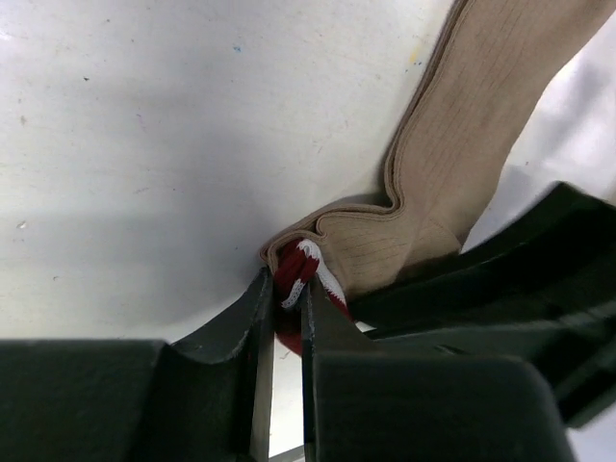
measured fingertip distance to the maroon-and-white cuff at (306, 272): 0.014 m
